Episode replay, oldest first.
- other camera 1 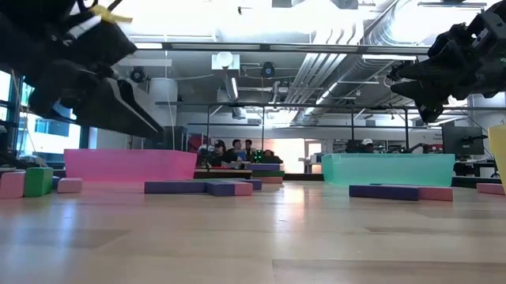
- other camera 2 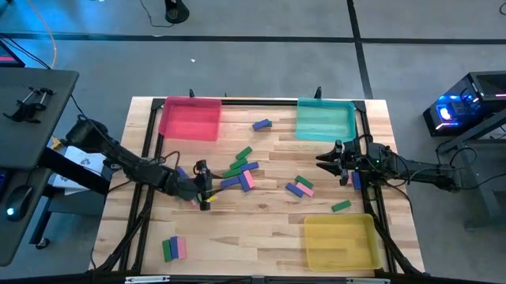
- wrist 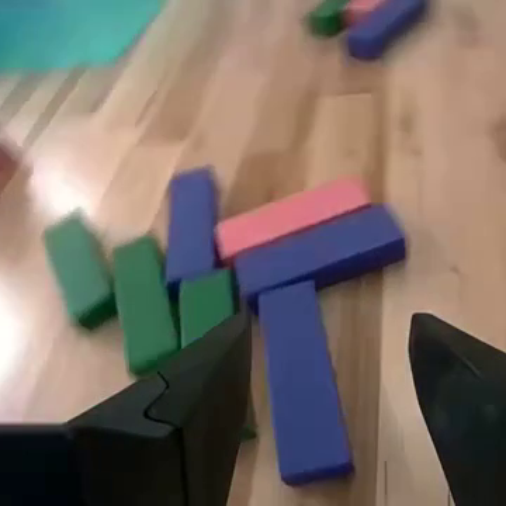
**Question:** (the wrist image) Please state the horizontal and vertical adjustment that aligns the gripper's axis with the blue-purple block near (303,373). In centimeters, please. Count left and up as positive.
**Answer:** (0.8, -4.5)

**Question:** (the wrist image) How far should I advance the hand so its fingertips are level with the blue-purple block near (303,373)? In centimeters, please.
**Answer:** 5.0

